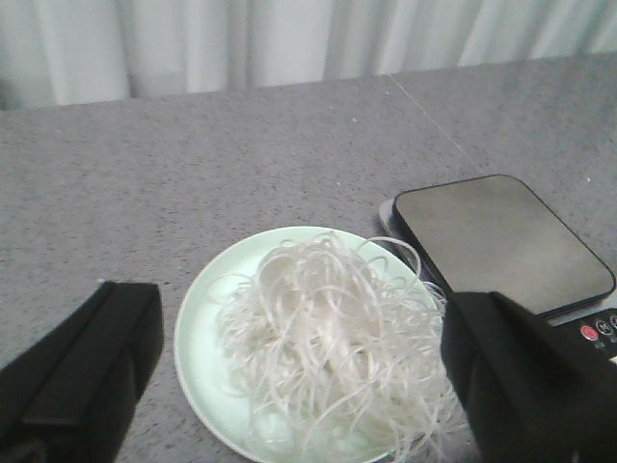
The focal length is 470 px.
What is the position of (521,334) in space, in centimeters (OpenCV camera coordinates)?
(3.9, 2.3, 8.7)

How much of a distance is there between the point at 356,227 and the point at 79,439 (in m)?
0.372

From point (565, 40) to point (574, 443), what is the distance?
0.847 meters

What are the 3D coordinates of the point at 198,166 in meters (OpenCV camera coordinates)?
(-0.112, -0.044, 0.476)

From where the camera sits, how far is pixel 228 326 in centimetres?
33.7

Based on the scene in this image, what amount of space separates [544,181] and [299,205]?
0.272 m

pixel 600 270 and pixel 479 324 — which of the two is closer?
pixel 479 324

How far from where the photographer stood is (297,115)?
0.566 meters

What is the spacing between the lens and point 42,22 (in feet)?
1.563

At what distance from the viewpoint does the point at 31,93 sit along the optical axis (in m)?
0.542

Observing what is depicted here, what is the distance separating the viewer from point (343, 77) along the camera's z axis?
66.4 cm

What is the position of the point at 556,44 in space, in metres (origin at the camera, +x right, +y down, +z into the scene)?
(0.396, -0.264, 0.762)

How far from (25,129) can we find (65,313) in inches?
9.84

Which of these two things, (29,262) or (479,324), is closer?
(479,324)

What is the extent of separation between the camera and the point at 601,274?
369mm

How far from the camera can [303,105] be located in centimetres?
58.4

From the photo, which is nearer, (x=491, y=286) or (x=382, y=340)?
(x=382, y=340)

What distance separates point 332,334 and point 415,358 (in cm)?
5.4

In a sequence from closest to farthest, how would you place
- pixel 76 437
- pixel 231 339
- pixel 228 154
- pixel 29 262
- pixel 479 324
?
pixel 76 437
pixel 479 324
pixel 231 339
pixel 29 262
pixel 228 154

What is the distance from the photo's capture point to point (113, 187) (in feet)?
1.451

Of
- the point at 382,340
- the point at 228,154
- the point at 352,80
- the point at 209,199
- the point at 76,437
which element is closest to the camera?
the point at 76,437

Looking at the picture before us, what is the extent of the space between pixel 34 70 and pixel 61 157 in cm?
13.4

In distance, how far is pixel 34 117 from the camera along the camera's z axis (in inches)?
20.16
